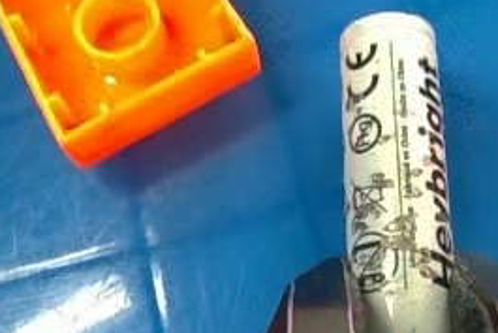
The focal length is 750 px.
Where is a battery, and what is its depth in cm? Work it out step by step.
Pixel: (391, 189)
Opposite edges: (344, 187), (448, 184)
Apparent size = sqrt((448 - 344)^2 + (187 - 184)^2) = 104 px
Physical size ≈ 1.5 cm
Distance = focal length * physical size / apparent size = 750 * 1.5 / 104 = 10.8 cm
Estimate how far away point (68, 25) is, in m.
0.121
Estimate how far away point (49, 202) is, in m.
0.123
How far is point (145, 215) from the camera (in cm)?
12.1
